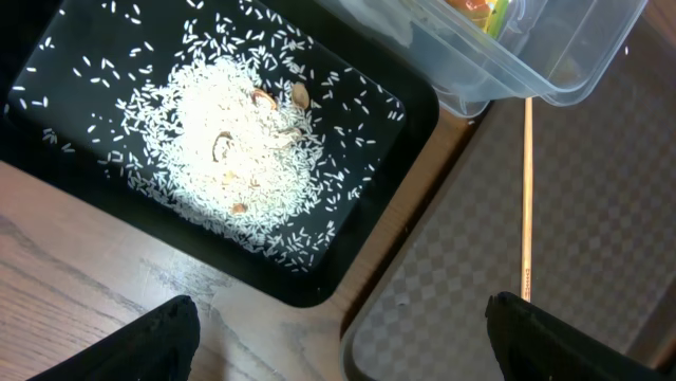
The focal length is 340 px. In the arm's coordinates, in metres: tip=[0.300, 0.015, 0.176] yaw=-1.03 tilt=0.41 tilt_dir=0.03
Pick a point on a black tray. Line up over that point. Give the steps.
Black tray: pixel (301, 289)
Where the gripper would land: (292, 209)
Error right in the picture ≈ 0.006 m
Error up in the picture ≈ -0.061 m
Picture right, in the arm's axes = (cos(yaw), sin(yaw)) = (cos(-1.03), sin(-1.03)) = (0.515, -0.857)
Picture up, in the arm's axes = (-sin(yaw), cos(yaw)) = (0.857, 0.515)
Move = error right × picture right + error up × picture up = 0.006 × (0.515, -0.857) + (-0.061) × (0.857, 0.515) = (-0.049, -0.037) m
New position = tip + move = (0.300, 0.015) + (-0.049, -0.037) = (0.251, -0.022) m
Length of the move = √((-0.049)² + (-0.037)²) = 0.061 m
Lined up before the move (within 0.02 m)? 0.061 ≥ 0.02, so no
